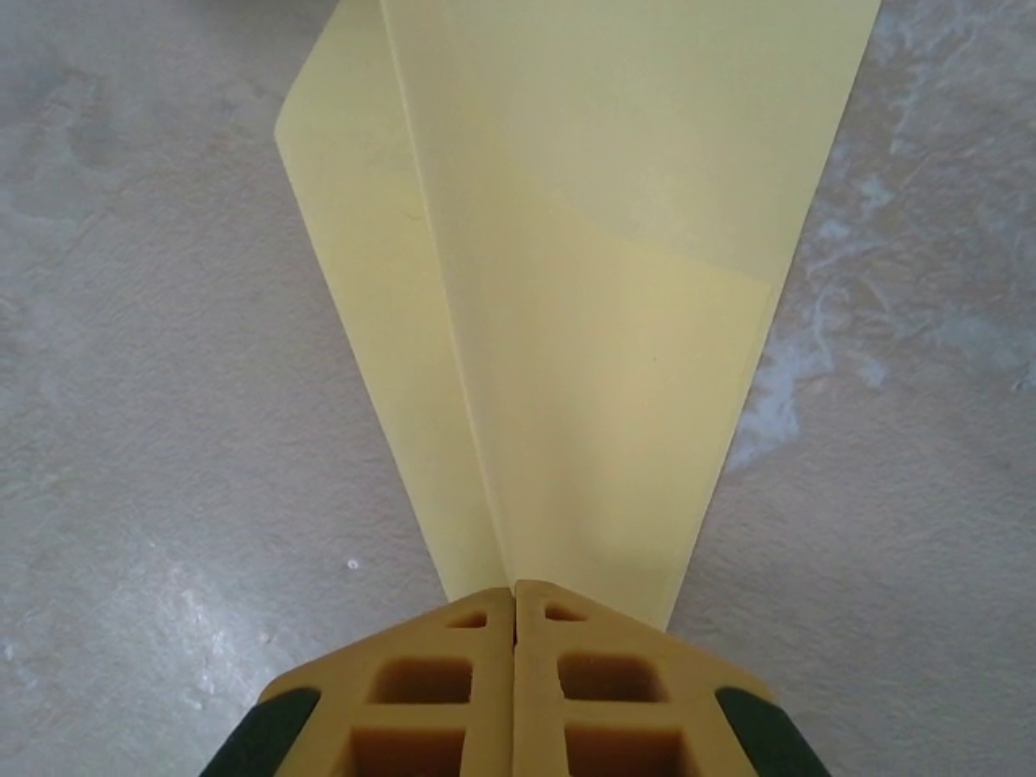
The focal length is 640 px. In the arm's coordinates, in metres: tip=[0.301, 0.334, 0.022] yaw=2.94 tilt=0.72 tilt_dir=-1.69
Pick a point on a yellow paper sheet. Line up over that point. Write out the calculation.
Yellow paper sheet: pixel (620, 154)
Where the gripper would land: (523, 609)
Offset right in the image ≈ 0.019 m
Offset up in the image ≈ 0.078 m
Image right, in the arm's axes = (cos(yaw), sin(yaw)) = (cos(2.94), sin(2.94)) = (-0.980, 0.200)
Image up, in the arm's axes = (-sin(yaw), cos(yaw)) = (-0.200, -0.980)
Move = offset right × image right + offset up × image up = 0.019 × (-0.980, 0.200) + 0.078 × (-0.200, -0.980) = (-0.034, -0.073) m
New position = tip + move = (0.301, 0.334) + (-0.034, -0.073) = (0.267, 0.261) m
Length of the move = √((-0.034)² + (-0.073)²) = 0.081 m
Lined up before the move (within 0.02 m)? 0.081 ≥ 0.02, so no
